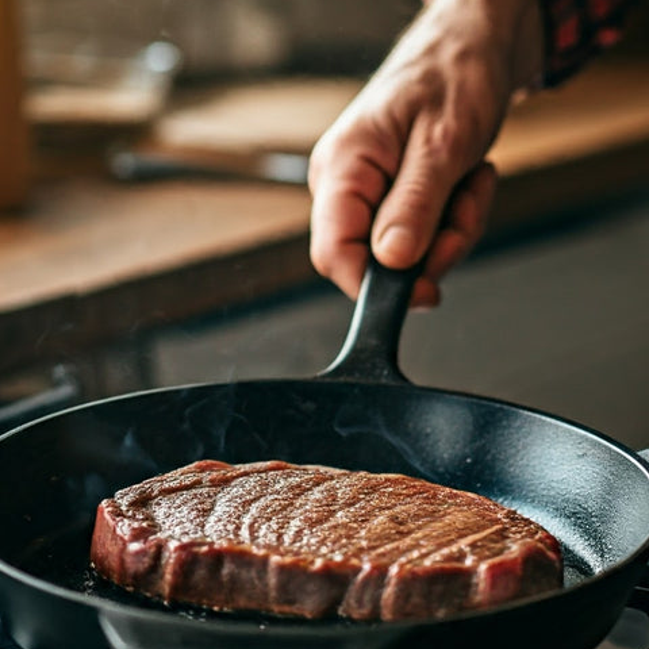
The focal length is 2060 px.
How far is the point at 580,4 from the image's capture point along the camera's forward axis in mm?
1514

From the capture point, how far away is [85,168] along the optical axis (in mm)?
2168

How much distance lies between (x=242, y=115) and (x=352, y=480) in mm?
1334

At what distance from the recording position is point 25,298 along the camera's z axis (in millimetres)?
1637

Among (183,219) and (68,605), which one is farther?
(183,219)

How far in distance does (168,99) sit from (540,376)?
0.56 m

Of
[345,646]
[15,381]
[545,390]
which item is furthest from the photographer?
[545,390]

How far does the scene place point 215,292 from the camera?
71.0 inches

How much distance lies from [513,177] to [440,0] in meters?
0.69

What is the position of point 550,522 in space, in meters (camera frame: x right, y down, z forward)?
(0.12, 0.11, 1.10)

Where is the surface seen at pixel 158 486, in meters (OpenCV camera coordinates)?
(-0.08, 0.08, 1.02)

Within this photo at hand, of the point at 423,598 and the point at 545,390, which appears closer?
the point at 423,598

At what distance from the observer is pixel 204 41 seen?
2.64 meters

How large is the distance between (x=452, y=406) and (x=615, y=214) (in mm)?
1244

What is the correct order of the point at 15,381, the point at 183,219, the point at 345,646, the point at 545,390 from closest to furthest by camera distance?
the point at 345,646, the point at 15,381, the point at 183,219, the point at 545,390

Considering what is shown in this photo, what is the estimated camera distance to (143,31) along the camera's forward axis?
258cm

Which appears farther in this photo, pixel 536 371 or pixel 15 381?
pixel 536 371

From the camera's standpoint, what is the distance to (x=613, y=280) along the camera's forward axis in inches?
92.5

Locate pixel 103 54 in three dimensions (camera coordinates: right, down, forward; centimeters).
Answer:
(-25, -31, 240)

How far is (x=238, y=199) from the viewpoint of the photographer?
2.03m

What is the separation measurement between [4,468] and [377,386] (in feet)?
0.71

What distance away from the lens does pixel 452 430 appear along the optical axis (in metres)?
1.15

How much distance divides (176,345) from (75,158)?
1.43 feet
